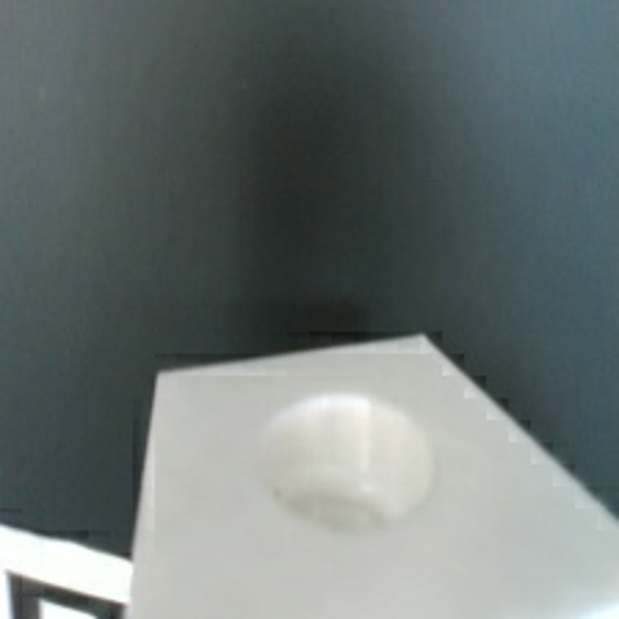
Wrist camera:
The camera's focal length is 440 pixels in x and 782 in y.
Give me the range from the camera to point 305,42. Report lengths in inches. A rough figure will do.
4 in
Is point 305,120 set back farther from the camera than point 559,432? Reply YES or NO.
NO
Camera-to-point 443,280 range? Report lengths in inches. A rough figure will do.
5 in
Give me the depth of point 131,156. Report lengths in inches. A rough figure will do.
4 in
Can you tell how far point 601,313 is from the camera? Report lengths in inches. A rough figure will do.
5 in
